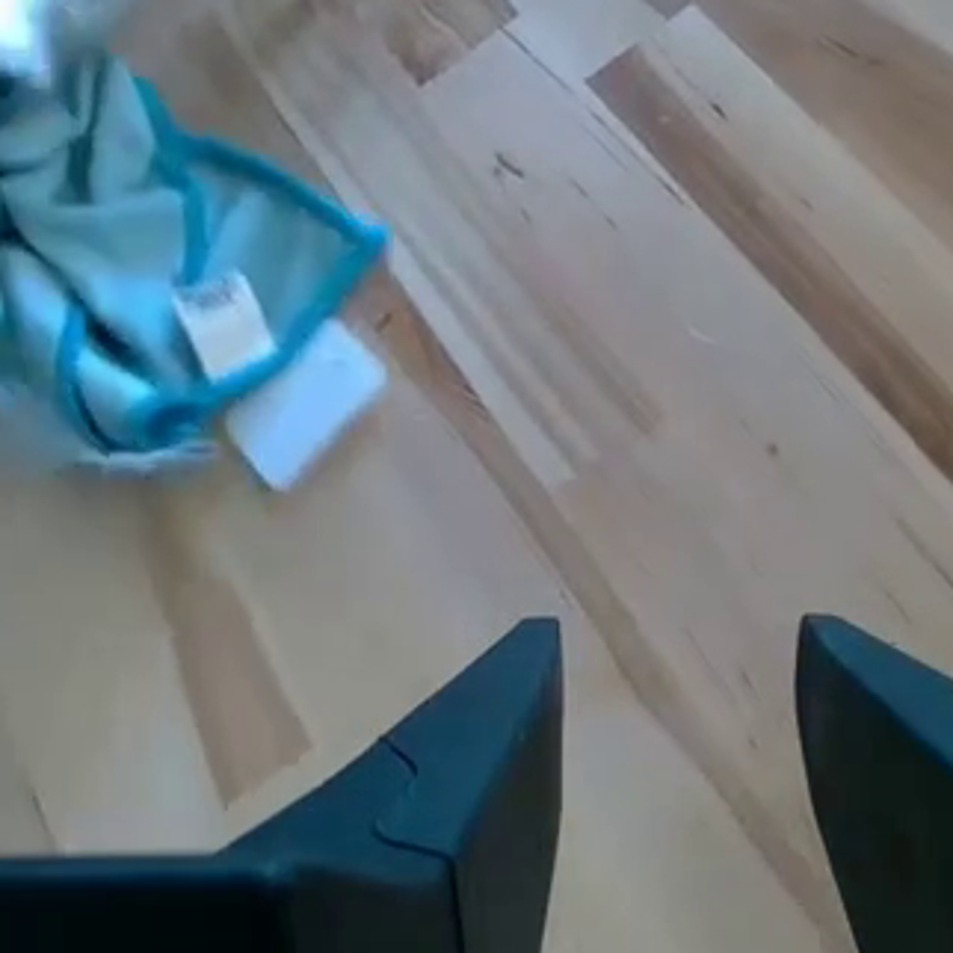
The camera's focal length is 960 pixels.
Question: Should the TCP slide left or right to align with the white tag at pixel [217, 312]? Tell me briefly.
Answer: left

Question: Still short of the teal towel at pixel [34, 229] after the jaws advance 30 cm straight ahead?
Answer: Nope

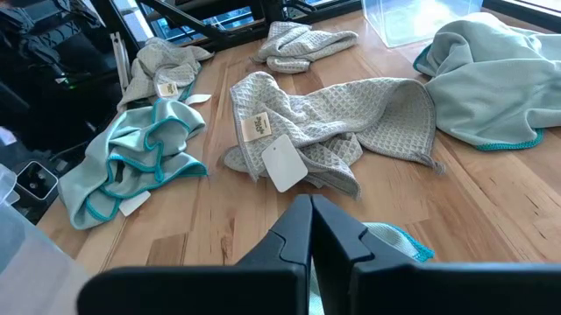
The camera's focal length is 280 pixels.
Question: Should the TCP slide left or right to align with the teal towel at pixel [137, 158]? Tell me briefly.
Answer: left

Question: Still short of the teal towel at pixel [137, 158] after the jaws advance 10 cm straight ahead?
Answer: Yep

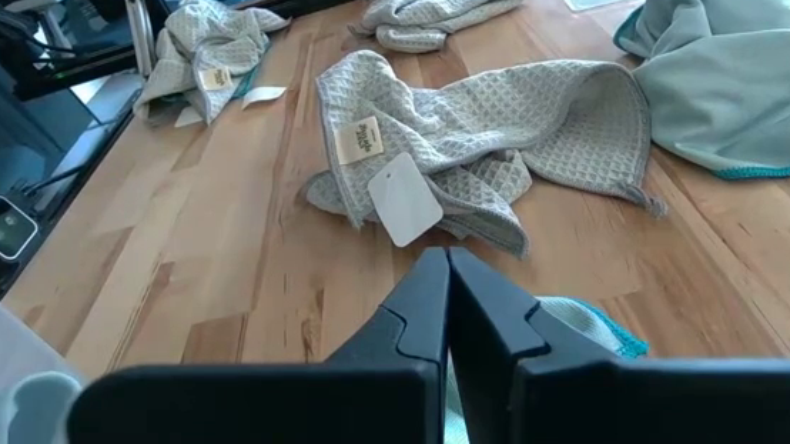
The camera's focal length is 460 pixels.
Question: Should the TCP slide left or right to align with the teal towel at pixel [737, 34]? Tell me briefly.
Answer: right

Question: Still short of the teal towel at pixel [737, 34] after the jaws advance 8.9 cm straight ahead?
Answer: Yep

